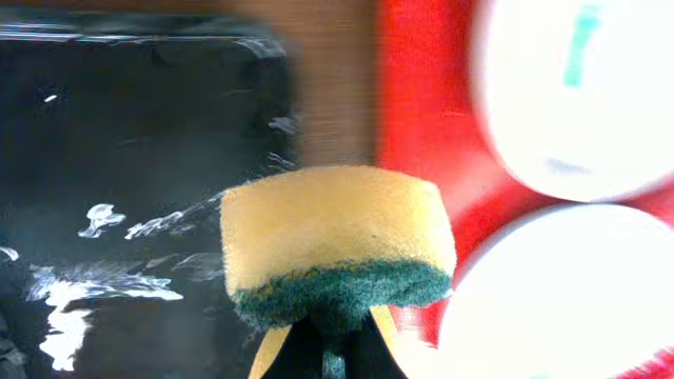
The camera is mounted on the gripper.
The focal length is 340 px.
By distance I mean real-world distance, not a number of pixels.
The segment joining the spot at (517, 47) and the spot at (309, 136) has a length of 13 cm.
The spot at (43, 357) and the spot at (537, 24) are 36 cm apart.
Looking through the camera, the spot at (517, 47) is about 19 cm away.
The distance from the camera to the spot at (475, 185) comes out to 22 cm.
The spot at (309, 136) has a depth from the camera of 19 cm.
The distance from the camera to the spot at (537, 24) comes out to 19 cm.
